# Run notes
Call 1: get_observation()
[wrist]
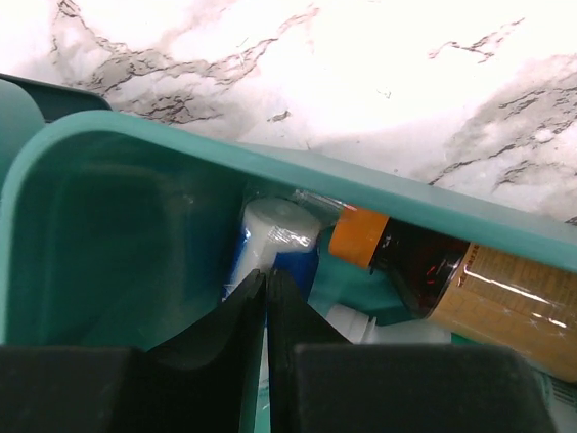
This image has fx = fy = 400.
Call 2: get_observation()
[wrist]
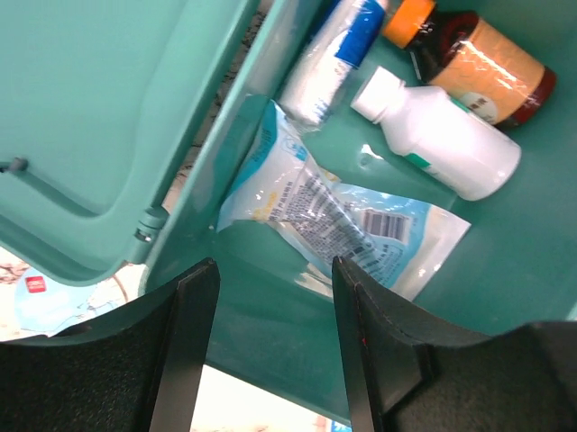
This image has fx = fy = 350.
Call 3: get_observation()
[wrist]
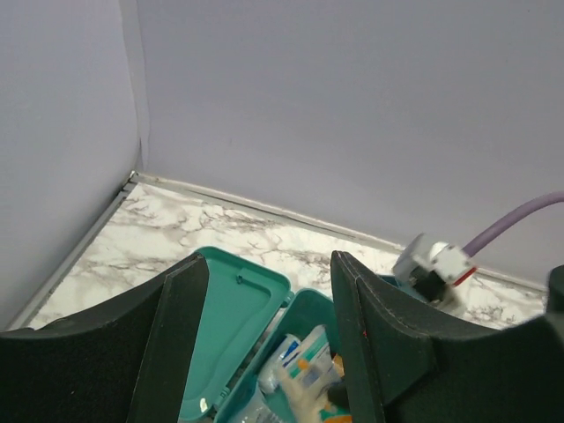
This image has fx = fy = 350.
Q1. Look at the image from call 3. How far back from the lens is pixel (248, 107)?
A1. Around 616 mm

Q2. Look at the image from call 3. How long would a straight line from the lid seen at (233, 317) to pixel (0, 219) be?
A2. Around 300 mm

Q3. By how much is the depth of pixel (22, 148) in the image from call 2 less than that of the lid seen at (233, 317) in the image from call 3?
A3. 282 mm

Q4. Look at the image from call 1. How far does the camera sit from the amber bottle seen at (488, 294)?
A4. Around 121 mm

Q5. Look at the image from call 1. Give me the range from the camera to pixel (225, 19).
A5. Around 182 mm

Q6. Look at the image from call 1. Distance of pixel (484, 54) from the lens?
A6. Around 154 mm

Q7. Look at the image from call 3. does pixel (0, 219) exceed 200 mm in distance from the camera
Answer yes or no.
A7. Yes

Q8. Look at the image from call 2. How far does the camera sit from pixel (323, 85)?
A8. Around 206 mm

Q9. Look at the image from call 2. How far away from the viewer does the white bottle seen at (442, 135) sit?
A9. Around 201 mm

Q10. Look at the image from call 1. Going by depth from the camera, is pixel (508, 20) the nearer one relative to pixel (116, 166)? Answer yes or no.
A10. No

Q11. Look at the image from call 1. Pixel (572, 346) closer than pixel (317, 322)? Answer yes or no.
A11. No

